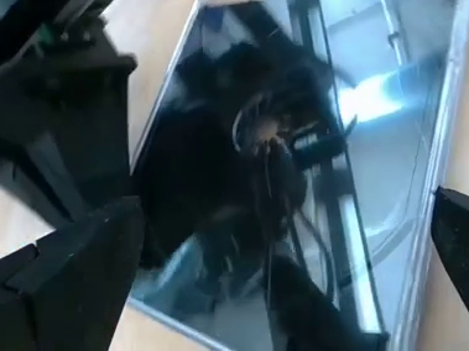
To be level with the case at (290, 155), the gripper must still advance 38 millimeters.
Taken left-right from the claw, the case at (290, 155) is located 6 millimeters to the right.
